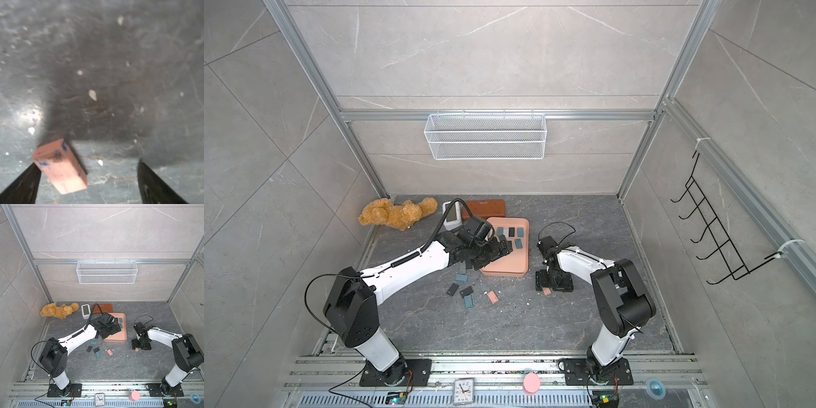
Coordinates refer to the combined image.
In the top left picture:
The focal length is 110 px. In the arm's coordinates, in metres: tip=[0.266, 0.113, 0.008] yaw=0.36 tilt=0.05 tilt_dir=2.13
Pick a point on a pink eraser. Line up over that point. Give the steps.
Pink eraser: pixel (60, 169)
Spot straight below the gripper: (91, 164)
Offset right in the image ≈ -0.024 m
Offset up in the image ≈ 0.006 m (measured in the arm's xy plane; from this camera angle, the point appears below the landing spot)
Image right, in the arm's axes = (cos(yaw), sin(yaw)) = (cos(0.36), sin(0.36)) = (0.936, 0.352)
Image up, in the arm's axes = (-sin(yaw), cos(yaw)) = (-0.352, 0.936)
Move = offset right × image right + offset up × image up = -0.024 × (0.936, 0.352) + 0.006 × (-0.352, 0.936) = (-0.025, -0.003) m
Target = tip + move = (0.266, 0.113) + (-0.025, -0.003) = (0.241, 0.110) m
Distance to move = √((-0.025)² + (-0.003)²) = 0.025 m
Lined up to begin with (within 0.02 m)? 0.025 ≥ 0.02, so no
